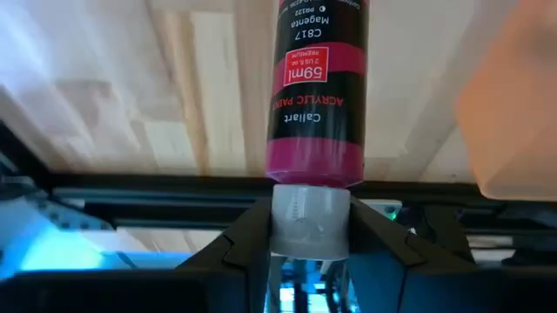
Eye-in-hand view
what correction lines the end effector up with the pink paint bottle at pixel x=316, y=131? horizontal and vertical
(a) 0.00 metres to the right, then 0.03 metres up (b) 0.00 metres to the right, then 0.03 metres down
(a)
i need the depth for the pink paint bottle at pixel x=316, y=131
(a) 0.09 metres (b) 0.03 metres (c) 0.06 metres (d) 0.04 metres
(a)
